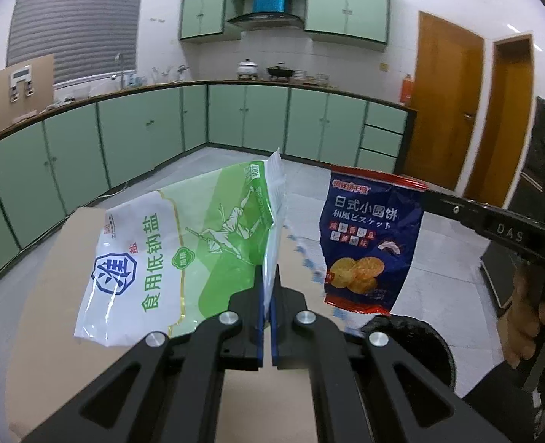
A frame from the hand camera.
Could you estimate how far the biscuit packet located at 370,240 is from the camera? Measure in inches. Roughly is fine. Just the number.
8
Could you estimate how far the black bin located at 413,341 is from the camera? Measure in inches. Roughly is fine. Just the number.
20
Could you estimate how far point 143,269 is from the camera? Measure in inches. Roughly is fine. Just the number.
6
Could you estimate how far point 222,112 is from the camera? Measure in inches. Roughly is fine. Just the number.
90
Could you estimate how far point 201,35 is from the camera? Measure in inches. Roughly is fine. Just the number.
77
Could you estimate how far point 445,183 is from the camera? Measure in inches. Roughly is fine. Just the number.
89
